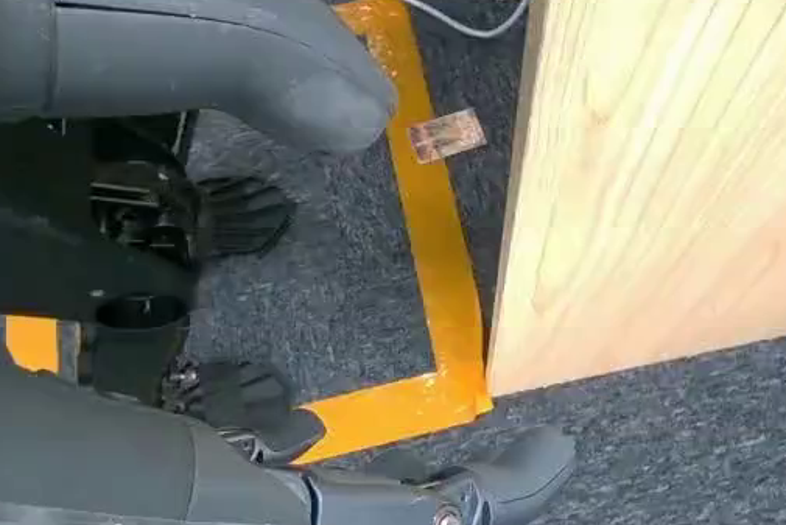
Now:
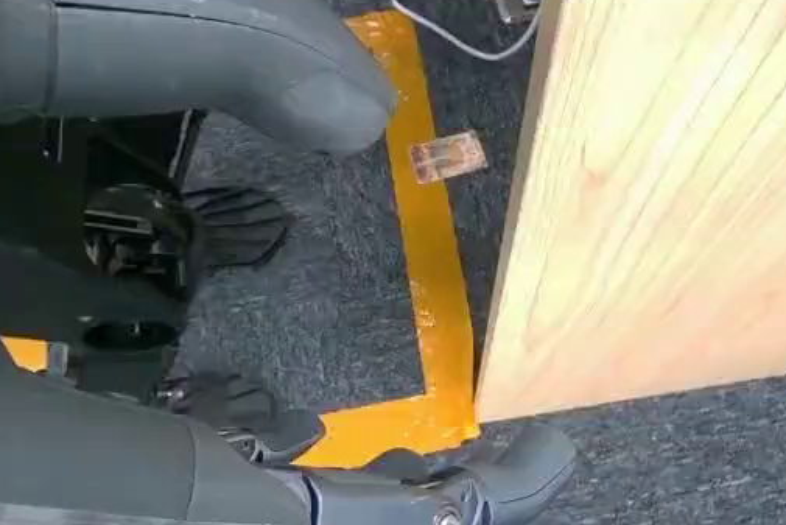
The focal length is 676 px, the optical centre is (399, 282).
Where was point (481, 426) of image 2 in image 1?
[494, 399]
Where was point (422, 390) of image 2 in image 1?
[433, 367]
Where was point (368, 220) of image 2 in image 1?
[370, 202]
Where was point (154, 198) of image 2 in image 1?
[159, 171]
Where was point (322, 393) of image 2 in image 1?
[334, 375]
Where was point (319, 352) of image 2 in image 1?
[328, 336]
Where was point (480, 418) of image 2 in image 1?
[492, 392]
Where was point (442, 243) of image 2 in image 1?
[445, 222]
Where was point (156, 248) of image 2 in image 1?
[163, 220]
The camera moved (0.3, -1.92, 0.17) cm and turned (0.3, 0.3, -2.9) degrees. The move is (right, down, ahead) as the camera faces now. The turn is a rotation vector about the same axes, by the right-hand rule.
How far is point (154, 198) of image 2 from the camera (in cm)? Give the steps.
In image 1: (159, 171)
Lens distortion: small
Without the rotation = (159, 171) rotated by (-0.3, -0.3, 2.9) degrees = (161, 162)
Disparity in y = 162 − 198 = -36 px
Pixels from centre = 162 − 282 = -120 px
Depth = (focal length × move down − pixels from centre × move ahead) / disparity = (676 × (-1.92) − (-120) × 0.17) / (-36) = (-1297.92 − (-20.4)) / (-36) = -1277.52 / (-36) = 35.5 cm
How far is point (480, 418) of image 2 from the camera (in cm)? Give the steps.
In image 1: (492, 392)
Lens distortion: small
Without the rotation = (492, 392) rotated by (-0.3, -0.3, 2.9) degrees = (483, 400)
Disparity in y = 400 − 418 = -18 px
Pixels from centre = 400 − 282 = 118 px
Depth = (focal length × move down − pixels from centre × move ahead) / disparity = (676 × (-1.92) − 118 × 0.17) / (-18) = (-1297.92 − 20.06) / (-18) = -1317.98 / (-18) = 73.2 cm
